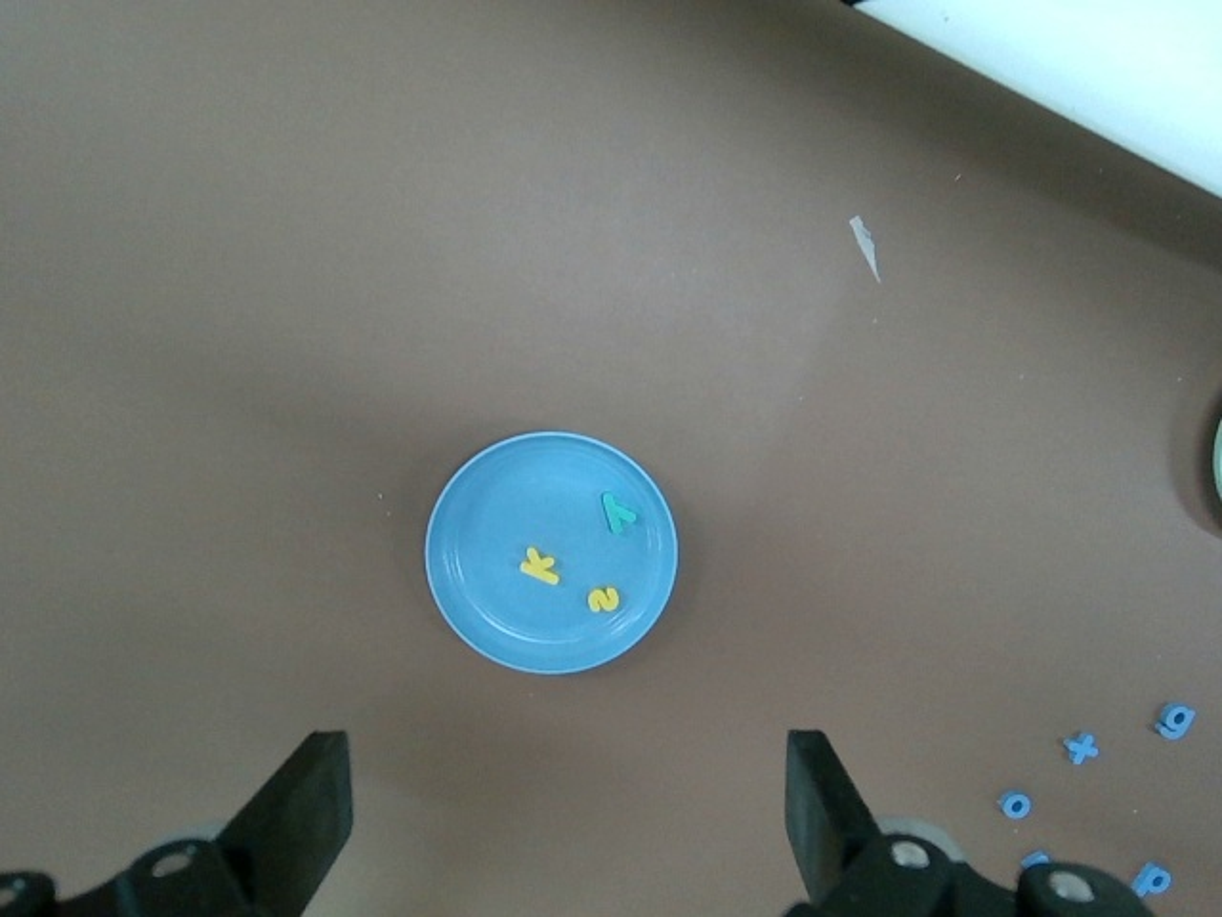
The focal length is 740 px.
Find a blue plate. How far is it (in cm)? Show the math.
Location: (562, 497)
Opposite edges: (426, 553), (676, 553)
Span in the image = 676 - 426 = 250 px
Physical span ≈ 19.8 cm
Depth = focal length × physical span / span in the image = 740 × 19.8 / 250 = 58.6 cm
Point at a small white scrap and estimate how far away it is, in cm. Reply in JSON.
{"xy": [860, 224], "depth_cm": 58.1}
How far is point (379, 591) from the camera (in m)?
0.61
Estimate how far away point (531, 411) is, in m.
0.59
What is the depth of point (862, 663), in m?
0.65
